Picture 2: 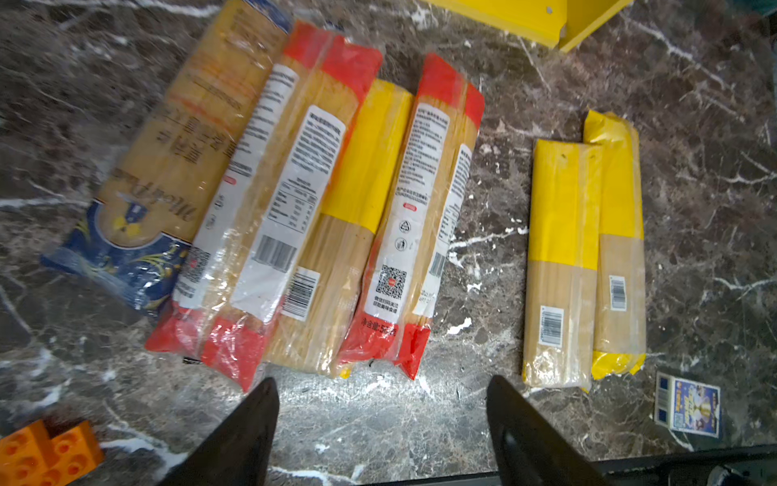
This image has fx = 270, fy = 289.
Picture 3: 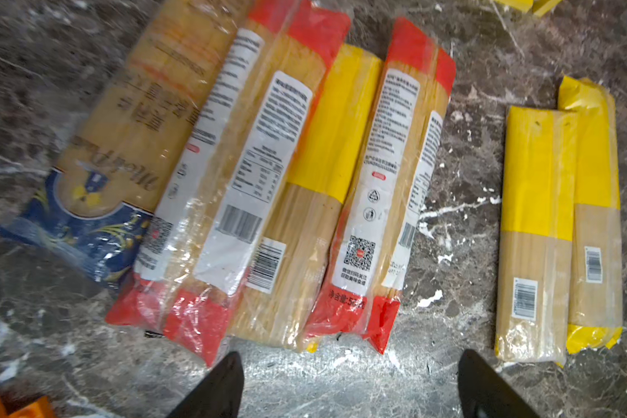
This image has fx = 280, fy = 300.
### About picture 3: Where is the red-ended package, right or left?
left

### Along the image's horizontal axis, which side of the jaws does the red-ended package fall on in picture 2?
left

